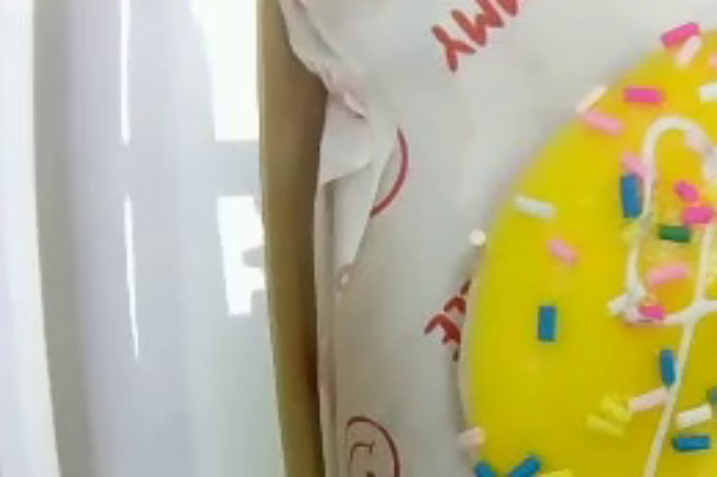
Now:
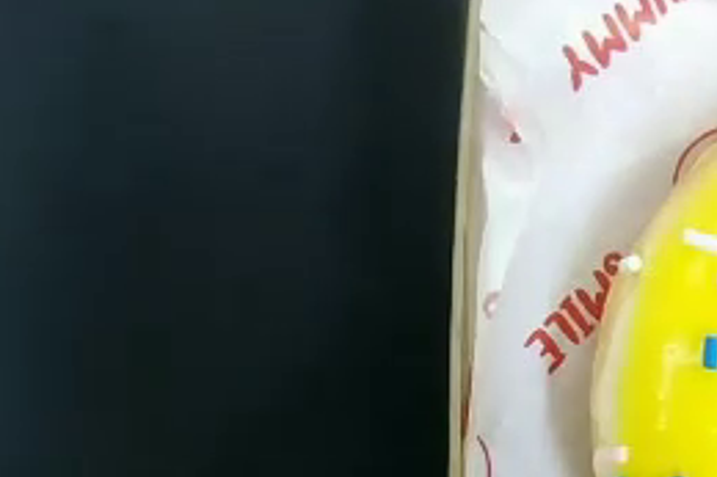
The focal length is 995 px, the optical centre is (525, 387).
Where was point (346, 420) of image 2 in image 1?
out of view
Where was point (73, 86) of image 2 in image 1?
out of view
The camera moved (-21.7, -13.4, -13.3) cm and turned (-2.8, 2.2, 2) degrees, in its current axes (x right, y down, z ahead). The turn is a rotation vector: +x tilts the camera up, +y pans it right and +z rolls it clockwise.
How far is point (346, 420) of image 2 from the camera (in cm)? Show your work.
Match in image 1: out of view, so can't triangulate
Depth by eye ≈ 18.5 cm
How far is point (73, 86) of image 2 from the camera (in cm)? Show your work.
Match in image 1: out of view, so can't triangulate
Depth by eye ≈ 15.7 cm
